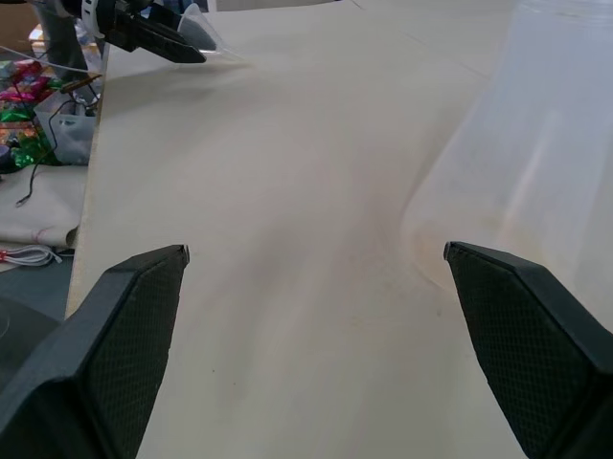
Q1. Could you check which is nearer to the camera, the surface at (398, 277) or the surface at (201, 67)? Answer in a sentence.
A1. Looking at the surface at (398, 277) and the surface at (201, 67), what sits nearer the lens is the surface at (398, 277).

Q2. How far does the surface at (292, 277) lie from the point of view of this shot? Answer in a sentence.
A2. The surface at (292, 277) appears at a camera distance of 19.9 cm.

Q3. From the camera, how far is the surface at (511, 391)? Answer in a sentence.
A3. Looking through the camera, the surface at (511, 391) is about 7.2 cm away.

